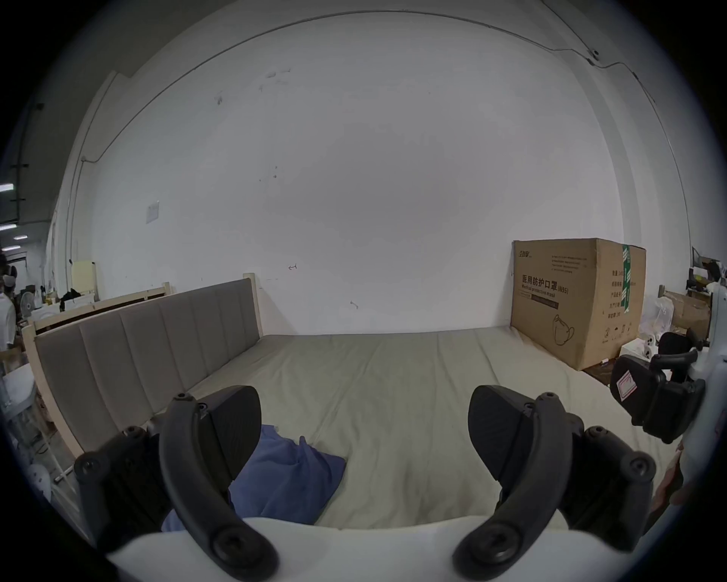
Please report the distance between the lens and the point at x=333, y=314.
117.7 cm
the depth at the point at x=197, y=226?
115.0 cm
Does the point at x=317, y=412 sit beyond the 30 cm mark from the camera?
Yes
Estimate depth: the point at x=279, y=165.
105.0 cm
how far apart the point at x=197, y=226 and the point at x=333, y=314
113.5 cm
